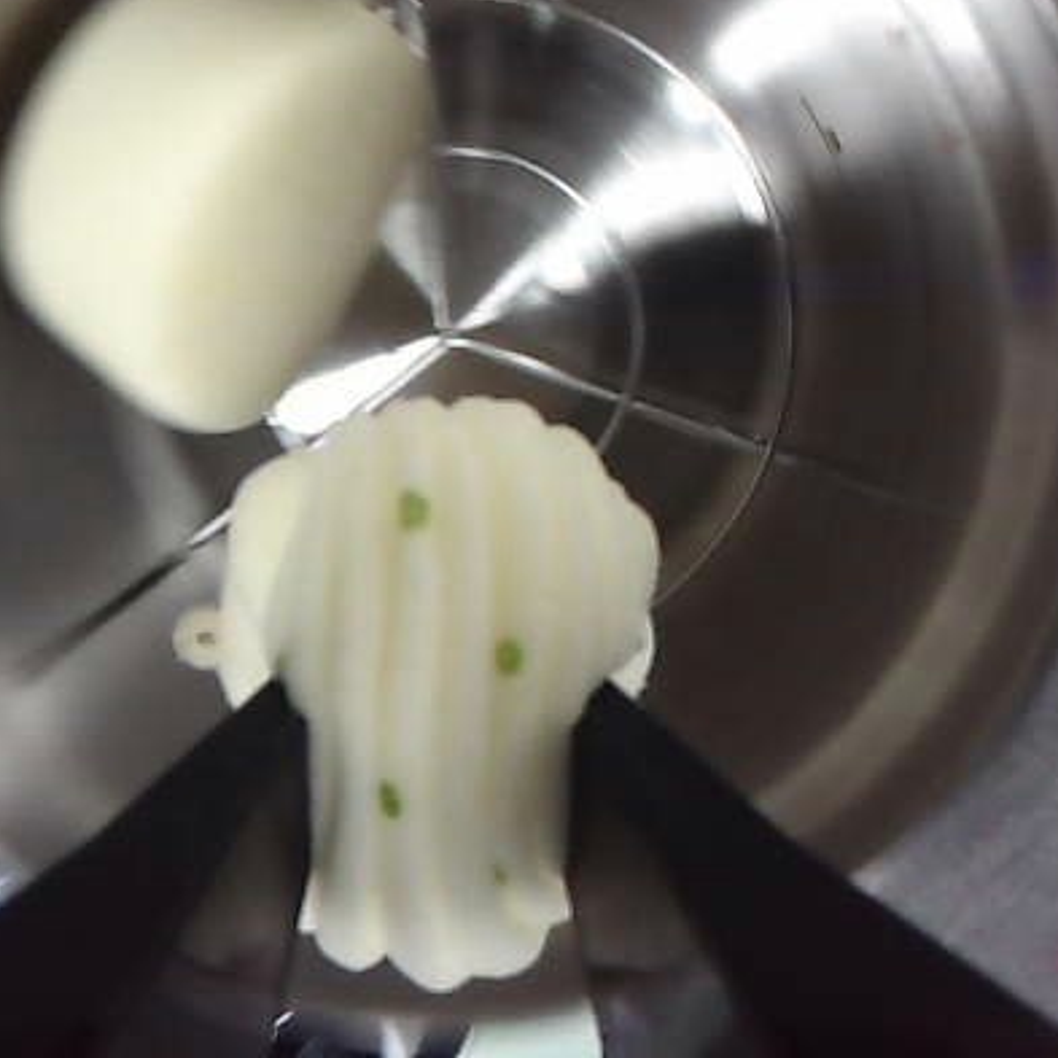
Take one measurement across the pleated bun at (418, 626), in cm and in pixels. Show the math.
Real span ≈ 5.4 cm
Edge pixels: (319, 946), (490, 399)
Span in pixels = √((490 - 319)² + (946 - 399)²) = 573 px
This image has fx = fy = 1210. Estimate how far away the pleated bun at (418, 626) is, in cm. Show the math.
Distance from the camera = focal length × real span / span in pixels = 1210 × 5.4 / 573 = 11.4 cm
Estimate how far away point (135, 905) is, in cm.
7.8
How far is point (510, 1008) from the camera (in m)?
0.140
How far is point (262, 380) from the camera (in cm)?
17.0
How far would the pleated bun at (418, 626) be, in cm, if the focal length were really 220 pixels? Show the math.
Distance from the camera = focal length × real span / span in pixels = 220 × 5.4 / 573 = 2.1 cm
